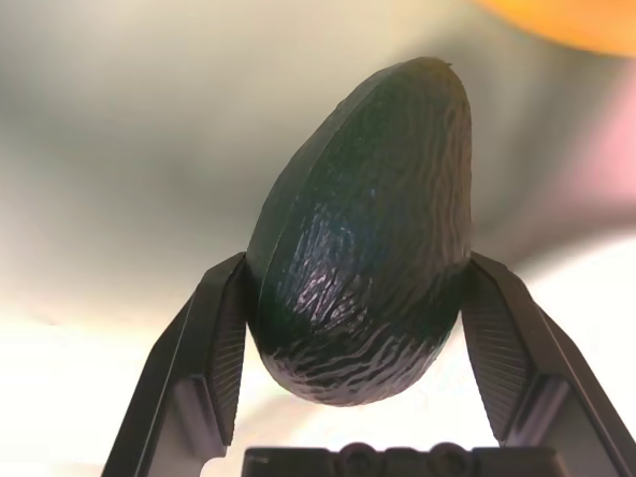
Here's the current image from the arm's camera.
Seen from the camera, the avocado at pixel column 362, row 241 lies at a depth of 0.10 meters.
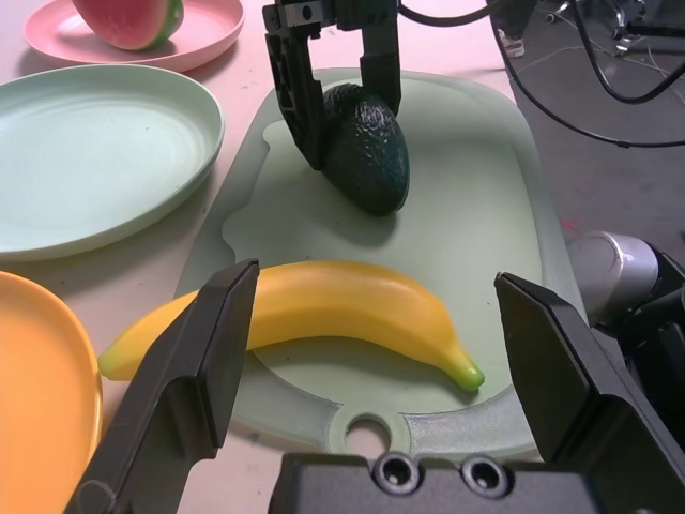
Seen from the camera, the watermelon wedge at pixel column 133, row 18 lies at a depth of 0.34 meters.
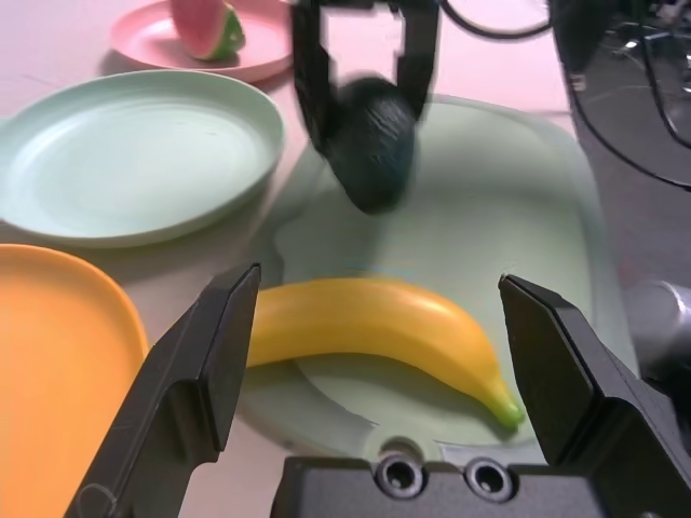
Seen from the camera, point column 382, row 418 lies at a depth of 0.18 meters.
